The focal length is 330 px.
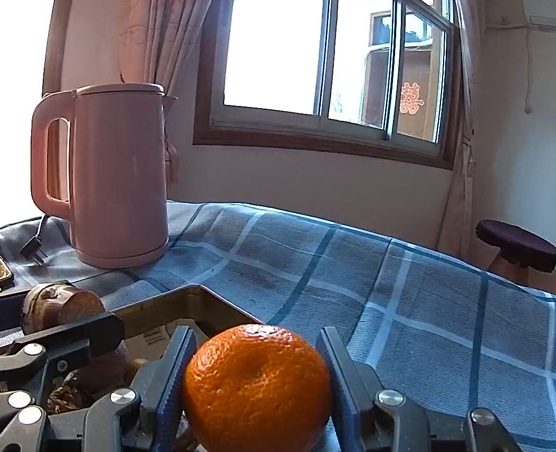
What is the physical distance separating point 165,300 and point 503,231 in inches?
79.52

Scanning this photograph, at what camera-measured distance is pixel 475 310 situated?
0.30 meters

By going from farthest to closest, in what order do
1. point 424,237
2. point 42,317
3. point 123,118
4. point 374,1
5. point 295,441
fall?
point 424,237 → point 374,1 → point 123,118 → point 42,317 → point 295,441

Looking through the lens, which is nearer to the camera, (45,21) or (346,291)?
(346,291)

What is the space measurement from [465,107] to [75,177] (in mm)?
2335

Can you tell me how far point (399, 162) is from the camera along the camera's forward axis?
174.0cm

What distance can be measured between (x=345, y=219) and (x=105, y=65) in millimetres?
1292

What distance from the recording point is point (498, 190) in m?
2.02

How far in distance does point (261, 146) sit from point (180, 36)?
544mm

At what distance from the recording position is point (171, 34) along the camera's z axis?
2.746 ft

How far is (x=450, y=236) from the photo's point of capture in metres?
2.14

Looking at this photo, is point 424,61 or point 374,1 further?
point 424,61

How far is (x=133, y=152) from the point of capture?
0.35 metres

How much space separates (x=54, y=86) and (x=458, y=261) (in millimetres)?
1140

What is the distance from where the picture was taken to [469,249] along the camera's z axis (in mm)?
2103

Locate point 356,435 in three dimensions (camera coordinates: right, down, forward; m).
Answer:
(0.020, 0.050, 0.065)

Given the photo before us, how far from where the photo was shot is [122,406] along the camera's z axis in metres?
0.07

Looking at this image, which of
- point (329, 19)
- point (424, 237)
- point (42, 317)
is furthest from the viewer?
point (424, 237)

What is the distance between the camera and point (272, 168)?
4.322ft

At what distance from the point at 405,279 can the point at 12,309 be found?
1.168ft

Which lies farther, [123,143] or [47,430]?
[123,143]

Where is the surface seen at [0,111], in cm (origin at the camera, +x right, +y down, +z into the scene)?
(-92.4, -41.8, 74.4)

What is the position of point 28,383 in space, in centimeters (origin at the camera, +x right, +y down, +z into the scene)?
(-8.0, 4.9, 7.2)
